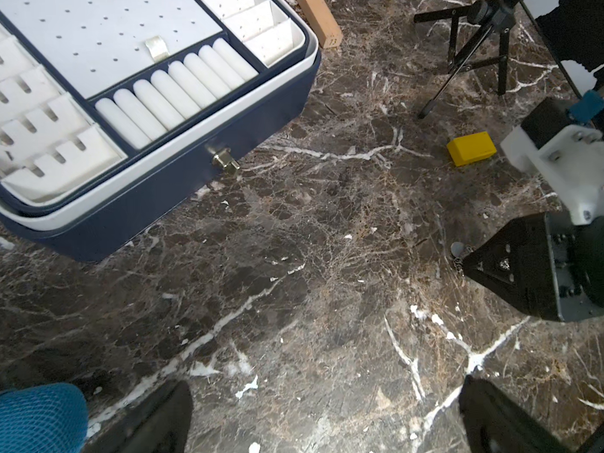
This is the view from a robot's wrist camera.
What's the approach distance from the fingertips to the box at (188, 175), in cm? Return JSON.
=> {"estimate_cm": 14.4}
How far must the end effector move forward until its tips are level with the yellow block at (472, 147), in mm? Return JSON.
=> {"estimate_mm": 288}
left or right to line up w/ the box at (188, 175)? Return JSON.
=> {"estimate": "left"}
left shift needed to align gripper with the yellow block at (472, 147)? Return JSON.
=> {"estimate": false}
